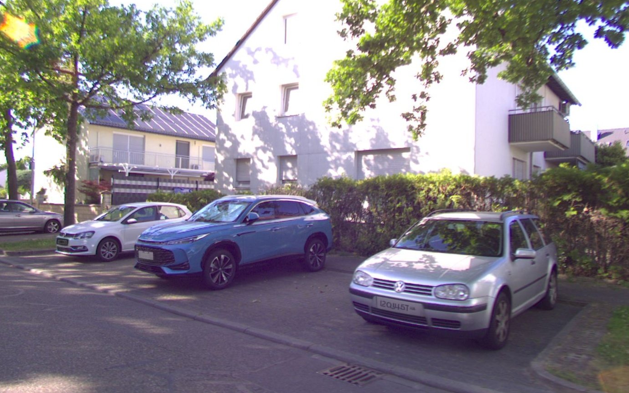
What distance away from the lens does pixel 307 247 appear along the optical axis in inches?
390

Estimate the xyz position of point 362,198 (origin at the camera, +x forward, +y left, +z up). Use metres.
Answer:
(11.84, -1.20, -0.04)

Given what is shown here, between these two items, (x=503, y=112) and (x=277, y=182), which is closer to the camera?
(x=503, y=112)

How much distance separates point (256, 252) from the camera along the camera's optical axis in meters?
8.58

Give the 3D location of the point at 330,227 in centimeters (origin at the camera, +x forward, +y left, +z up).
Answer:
(1046, -33, -68)

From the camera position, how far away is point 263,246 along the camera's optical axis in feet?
28.6

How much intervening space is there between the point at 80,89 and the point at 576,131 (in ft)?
63.7

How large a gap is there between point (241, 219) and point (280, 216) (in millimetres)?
1078

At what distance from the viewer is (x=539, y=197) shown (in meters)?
9.83

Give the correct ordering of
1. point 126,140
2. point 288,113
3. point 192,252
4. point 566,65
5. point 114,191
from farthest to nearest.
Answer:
point 126,140, point 114,191, point 288,113, point 566,65, point 192,252

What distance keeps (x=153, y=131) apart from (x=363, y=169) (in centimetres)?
2075

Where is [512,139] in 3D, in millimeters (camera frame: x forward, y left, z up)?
(16210, -6757, 1909)

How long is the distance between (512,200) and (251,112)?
1118 centimetres

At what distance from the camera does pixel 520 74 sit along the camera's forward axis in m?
10.6

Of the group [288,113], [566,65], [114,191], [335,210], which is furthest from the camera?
[114,191]

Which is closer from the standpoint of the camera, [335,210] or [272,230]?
[272,230]

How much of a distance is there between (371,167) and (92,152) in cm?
2084

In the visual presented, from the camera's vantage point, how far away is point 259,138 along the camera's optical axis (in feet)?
60.0

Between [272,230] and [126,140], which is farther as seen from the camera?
[126,140]

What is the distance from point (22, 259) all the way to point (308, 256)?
790cm

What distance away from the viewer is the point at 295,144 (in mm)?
17171

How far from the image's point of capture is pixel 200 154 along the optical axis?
35.1 meters

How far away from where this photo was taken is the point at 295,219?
972cm
